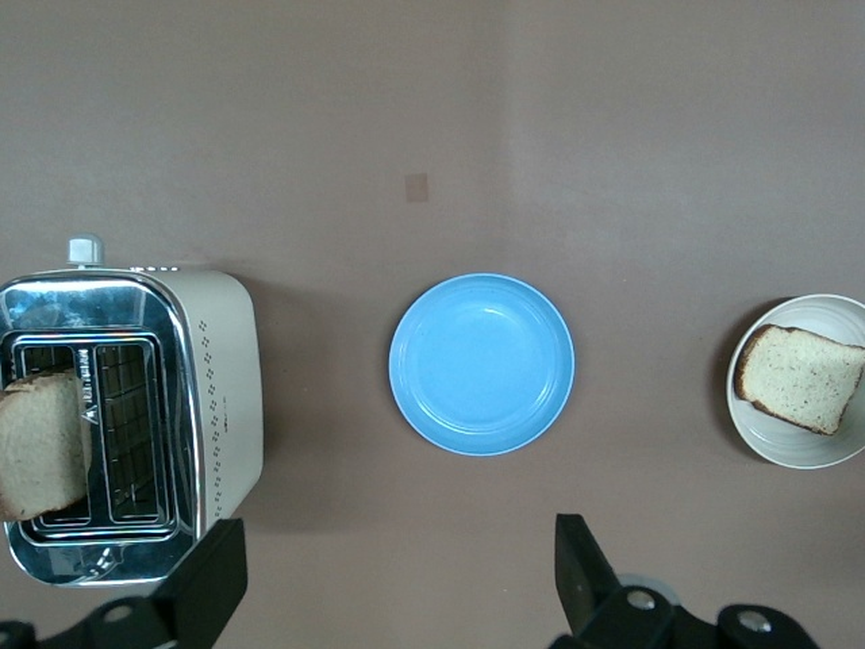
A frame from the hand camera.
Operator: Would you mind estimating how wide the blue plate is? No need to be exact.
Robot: 20cm
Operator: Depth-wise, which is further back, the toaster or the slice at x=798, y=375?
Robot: The slice
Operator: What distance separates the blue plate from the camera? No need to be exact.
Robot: 57cm
